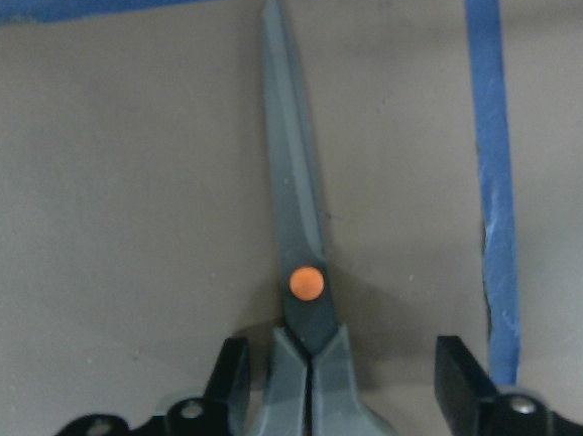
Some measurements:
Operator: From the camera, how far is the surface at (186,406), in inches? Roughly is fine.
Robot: 4 in.
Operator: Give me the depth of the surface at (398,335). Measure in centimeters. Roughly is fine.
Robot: 15 cm.
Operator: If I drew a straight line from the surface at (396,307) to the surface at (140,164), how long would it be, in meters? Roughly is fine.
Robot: 0.09 m.
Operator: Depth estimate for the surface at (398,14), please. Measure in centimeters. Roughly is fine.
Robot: 13 cm.
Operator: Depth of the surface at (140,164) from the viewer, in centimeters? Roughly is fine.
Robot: 14 cm.
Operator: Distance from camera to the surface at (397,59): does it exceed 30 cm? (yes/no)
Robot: No.
